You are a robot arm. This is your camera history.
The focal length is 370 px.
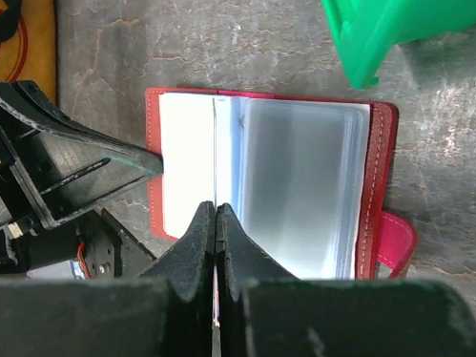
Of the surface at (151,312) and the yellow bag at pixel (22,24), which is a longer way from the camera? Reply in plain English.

The yellow bag at pixel (22,24) is further.

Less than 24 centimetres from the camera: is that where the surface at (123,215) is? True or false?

False.

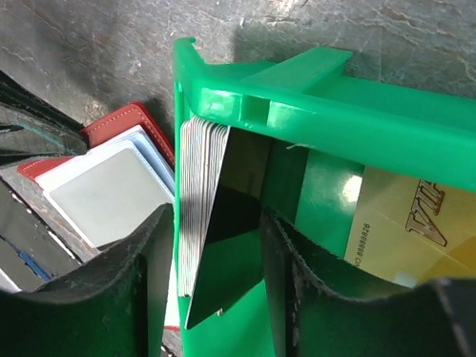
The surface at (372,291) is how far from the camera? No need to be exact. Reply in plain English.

7 centimetres, roughly.

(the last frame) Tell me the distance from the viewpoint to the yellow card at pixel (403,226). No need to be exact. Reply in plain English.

Approximately 14 centimetres.

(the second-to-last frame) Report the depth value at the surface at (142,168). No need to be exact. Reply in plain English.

Looks like 24 centimetres.

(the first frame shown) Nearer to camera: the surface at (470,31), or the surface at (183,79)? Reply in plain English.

Pretty sure it's the surface at (470,31).

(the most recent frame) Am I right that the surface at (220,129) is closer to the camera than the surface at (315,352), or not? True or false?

False.

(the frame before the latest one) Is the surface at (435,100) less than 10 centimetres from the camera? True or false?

False.

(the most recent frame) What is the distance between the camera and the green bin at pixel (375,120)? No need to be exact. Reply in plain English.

The green bin at pixel (375,120) sits about 8 centimetres away.

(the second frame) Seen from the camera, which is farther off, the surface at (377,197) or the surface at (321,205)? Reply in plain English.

The surface at (321,205) sits farther back.

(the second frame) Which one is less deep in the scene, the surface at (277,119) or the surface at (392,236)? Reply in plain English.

the surface at (277,119)

